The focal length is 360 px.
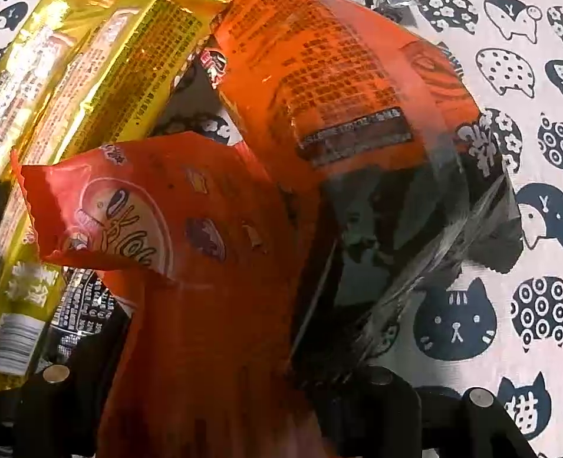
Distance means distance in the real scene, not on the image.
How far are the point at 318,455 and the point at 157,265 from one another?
65 mm

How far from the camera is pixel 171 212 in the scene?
91 millimetres

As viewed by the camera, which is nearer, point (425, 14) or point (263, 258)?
point (263, 258)

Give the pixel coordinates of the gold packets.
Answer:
[68, 85]

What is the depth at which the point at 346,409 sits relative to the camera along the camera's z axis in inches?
3.02

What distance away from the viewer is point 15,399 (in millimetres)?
62

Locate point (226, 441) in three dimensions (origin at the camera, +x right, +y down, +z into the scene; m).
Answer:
(-0.011, 0.049, 0.074)

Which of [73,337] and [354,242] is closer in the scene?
[354,242]

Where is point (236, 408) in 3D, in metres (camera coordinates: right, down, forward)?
(-0.009, 0.043, 0.079)

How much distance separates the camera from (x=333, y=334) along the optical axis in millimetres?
83

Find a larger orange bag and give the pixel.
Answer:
(326, 68)

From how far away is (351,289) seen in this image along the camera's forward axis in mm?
81

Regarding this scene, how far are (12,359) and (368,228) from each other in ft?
0.464

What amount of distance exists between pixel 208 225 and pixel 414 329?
9.9 centimetres

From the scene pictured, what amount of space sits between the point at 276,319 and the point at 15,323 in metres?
0.104

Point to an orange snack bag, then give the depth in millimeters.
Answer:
(197, 412), 75 millimeters

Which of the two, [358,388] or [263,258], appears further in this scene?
[263,258]

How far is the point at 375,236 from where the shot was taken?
0.079 meters

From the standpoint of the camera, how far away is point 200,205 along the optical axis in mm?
98

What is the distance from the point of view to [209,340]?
84mm
